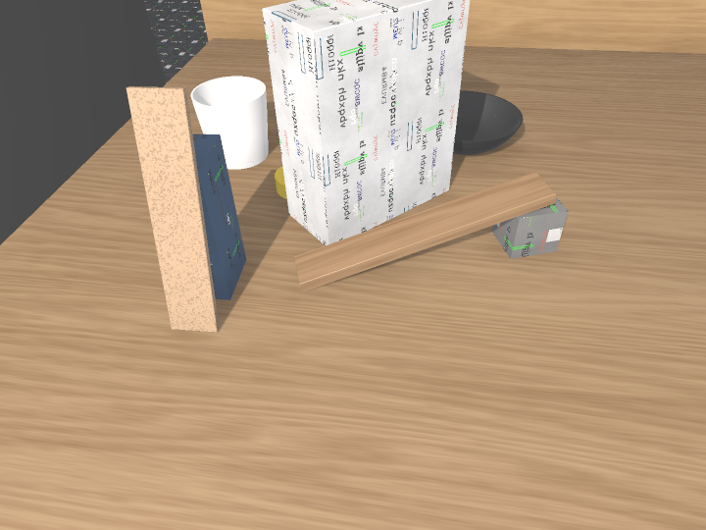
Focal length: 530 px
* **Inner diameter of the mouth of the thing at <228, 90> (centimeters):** 8.5 cm
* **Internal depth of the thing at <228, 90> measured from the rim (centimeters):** 8.4 cm
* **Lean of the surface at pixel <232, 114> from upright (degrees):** 4°
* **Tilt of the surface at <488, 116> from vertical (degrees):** 44°
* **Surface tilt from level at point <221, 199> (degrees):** 90°
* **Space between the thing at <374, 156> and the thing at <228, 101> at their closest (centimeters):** 10.8 cm
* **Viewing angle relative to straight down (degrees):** 48°
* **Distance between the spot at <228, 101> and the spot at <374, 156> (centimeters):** 27.1 cm
